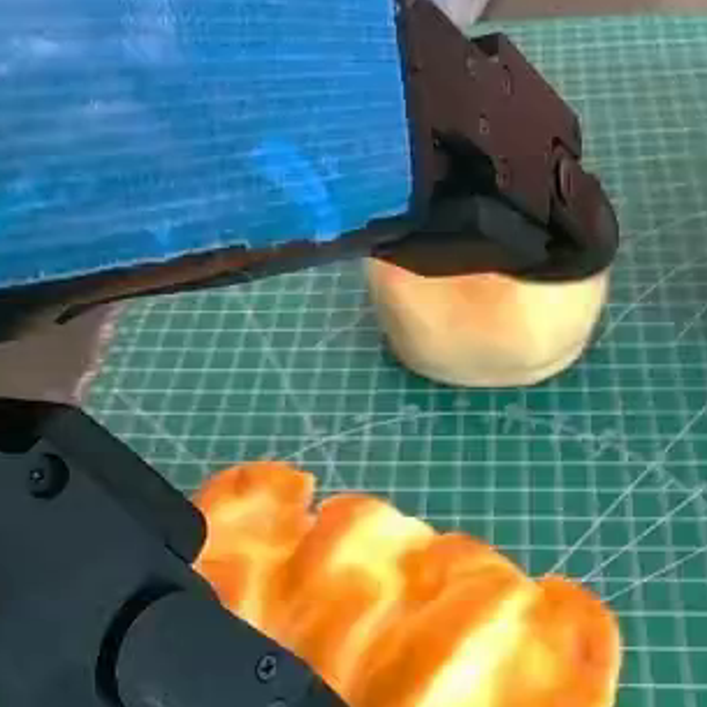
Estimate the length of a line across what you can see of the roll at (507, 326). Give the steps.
True size ≈ 6.7 cm
Edges: (379, 321), (594, 330)
Size in pixels = √((594 − 379)² + (330 − 321)²) = 215 px
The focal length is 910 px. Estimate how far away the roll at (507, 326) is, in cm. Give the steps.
Depth = focal length × true size / size in pixels = 910 × 6.7 / 215 = 28.4 cm
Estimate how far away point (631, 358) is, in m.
0.294
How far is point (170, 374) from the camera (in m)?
0.308
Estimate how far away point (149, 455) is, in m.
0.284
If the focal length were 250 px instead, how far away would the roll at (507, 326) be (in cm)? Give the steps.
Depth = focal length × true size / size in pixels = 250 × 6.7 / 215 = 7.8 cm
